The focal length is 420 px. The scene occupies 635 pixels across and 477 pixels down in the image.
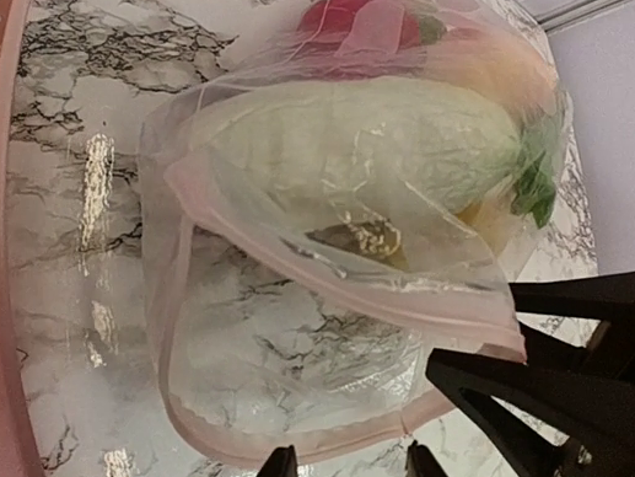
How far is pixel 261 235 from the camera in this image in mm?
115

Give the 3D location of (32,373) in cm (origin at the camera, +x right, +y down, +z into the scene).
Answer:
(-12.1, 5.5, 14.1)

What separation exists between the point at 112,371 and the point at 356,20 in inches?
7.87

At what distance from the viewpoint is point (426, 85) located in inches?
5.29

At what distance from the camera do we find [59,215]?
160mm

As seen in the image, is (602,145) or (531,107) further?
(602,145)

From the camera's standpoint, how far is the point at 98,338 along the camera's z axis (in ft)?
0.529

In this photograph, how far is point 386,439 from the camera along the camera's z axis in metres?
0.227

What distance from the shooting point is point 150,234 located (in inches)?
7.13

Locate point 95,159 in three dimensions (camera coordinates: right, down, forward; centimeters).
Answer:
(-10.4, -3.7, 17.2)

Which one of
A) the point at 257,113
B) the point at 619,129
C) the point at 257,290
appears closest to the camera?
the point at 257,113

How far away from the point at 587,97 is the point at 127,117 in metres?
0.727

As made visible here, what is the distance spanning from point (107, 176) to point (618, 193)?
704mm

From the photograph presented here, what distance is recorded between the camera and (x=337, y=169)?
12.4 cm

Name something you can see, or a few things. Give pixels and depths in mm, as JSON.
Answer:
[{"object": "zip-top bag", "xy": [279, 375], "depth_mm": 210}, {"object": "pink zip strip", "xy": [353, 283], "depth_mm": 115}, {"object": "pale green cabbage", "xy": [353, 148], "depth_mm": 124}]

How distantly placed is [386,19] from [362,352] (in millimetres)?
187

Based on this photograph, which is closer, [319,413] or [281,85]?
[281,85]

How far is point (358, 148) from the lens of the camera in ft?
0.407
